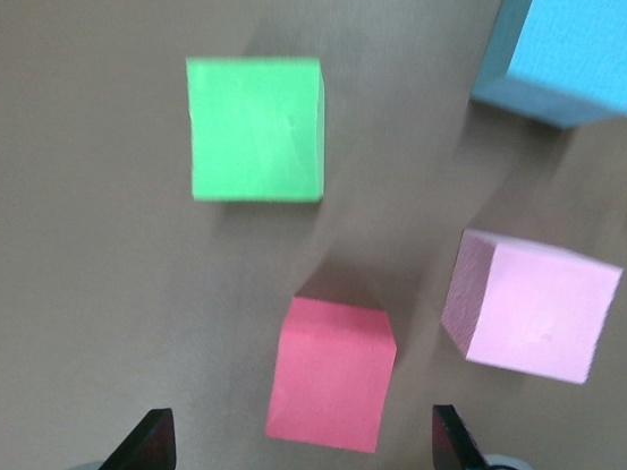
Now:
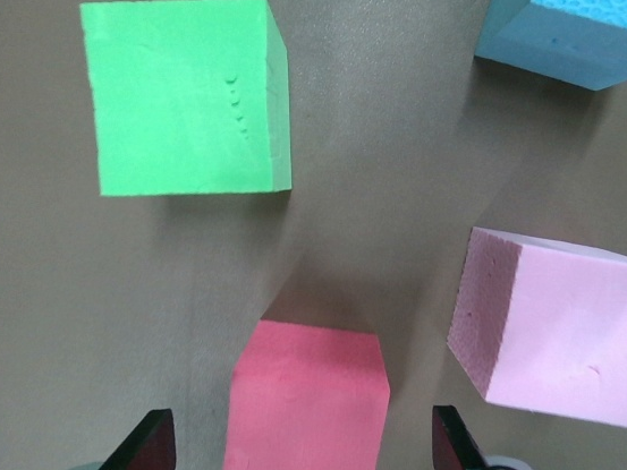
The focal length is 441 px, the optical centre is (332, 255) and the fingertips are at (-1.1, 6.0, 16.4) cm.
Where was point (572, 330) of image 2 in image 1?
[531, 308]
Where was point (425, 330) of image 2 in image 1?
[424, 308]
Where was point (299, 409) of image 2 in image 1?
[328, 361]
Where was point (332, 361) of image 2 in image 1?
[353, 328]
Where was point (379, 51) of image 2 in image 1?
[396, 89]
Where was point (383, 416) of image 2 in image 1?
[390, 369]
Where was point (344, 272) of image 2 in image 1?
[362, 260]
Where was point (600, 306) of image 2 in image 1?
[552, 291]
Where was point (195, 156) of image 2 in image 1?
[262, 173]
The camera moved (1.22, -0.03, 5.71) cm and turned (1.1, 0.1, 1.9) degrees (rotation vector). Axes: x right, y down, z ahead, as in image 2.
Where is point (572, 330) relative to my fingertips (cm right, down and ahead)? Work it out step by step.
Same point in image 1: (531, 308)
Lens distortion: small
Without the rotation = (531, 308) rotated by (-1.1, -0.1, -1.9) degrees = (532, 310)
Shift in x = 532 - 572 = -40 px
Pixels from centre = 532 - 332 = 200 px
Depth = (focal length * move right - pixels from centre * move ahead) / shift = (441 * 1.22 - 200 * 5.71) / (-40) = (538.02 - 1142) / (-40) = -603.98 / (-40) = 15.1 cm
Right of the camera = (x - centre x) * depth / focal length = (572 - 332) * 15.1 / 441 = 8.2 cm
Down from the camera = (y - centre y) * depth / focal length = (330 - 255) * 15.1 / 441 = 2.6 cm
Offset = (right, down, depth) - fingertips = (8.2, 2.6, 15.1) - (-1.1, 6.0, 16.4) = (9.3, -3.4, -1.3) cm
Between the fingers? no
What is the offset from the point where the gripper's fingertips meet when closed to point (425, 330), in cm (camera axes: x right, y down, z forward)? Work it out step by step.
Same point in image 1: (424, 308)
Lens distortion: small
Without the rotation = (424, 308) rotated by (-1.1, -0.1, -1.9) degrees = (425, 314)
Shift in y = 314 - 330 = -16 px
Pixels from centre = 314 - 255 = 59 px
Depth = (focal length * move down - pixels from centre * move ahead) / shift = (441 * (-0.03) - 59 * 5.71) / (-16) = (-13.23 - 336.89) / (-16) = -350.12 / (-16) = 21.9 cm
Right of the camera = (x - centre x) * depth / focal length = (425 - 332) * 21.9 / 441 = 4.6 cm
Down from the camera = (y - centre y) * depth / focal length = (330 - 255) * 21.9 / 441 = 3.7 cm
Offset = (right, down, depth) - fingertips = (4.6, 3.7, 21.9) - (-1.1, 6.0, 16.4) = (5.7, -2.3, 5.5) cm
Between the fingers? no
